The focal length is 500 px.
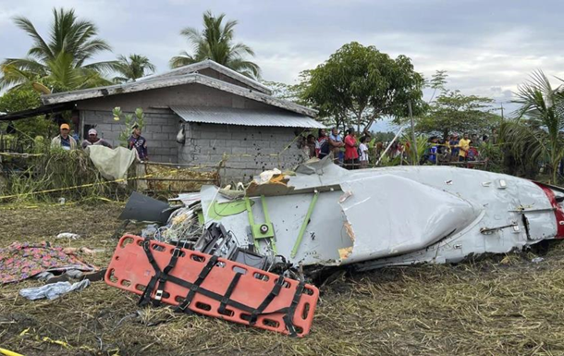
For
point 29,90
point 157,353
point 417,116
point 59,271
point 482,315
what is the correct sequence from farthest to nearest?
point 417,116 → point 29,90 → point 59,271 → point 482,315 → point 157,353

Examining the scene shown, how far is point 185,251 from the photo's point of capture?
13.5ft

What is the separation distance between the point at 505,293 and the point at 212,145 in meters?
9.79

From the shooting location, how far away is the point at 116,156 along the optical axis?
10422 mm

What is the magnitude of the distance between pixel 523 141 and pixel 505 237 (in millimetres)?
6410

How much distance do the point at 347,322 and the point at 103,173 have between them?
25.6 ft

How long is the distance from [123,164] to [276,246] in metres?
6.37

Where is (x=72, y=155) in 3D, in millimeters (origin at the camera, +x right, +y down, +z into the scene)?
(-4329, -459, 10273)

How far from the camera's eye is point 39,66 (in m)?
26.6

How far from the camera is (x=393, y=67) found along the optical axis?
819 inches

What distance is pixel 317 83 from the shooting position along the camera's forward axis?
70.7 feet

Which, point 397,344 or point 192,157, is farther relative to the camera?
point 192,157

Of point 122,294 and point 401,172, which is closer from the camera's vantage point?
point 122,294

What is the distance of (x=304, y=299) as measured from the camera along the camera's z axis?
3.74 meters

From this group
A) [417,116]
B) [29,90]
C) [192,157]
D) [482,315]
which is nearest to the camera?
[482,315]

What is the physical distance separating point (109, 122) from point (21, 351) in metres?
10.4

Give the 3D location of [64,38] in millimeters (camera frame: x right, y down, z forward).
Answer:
(-11967, -7673, 27312)

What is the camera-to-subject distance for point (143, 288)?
420 centimetres

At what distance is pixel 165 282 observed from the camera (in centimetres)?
410

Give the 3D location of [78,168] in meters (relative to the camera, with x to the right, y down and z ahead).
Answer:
(-4.22, -0.19, 10.29)

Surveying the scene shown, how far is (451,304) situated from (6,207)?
835 centimetres

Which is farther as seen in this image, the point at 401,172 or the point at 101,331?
the point at 401,172

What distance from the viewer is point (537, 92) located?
30.7 ft
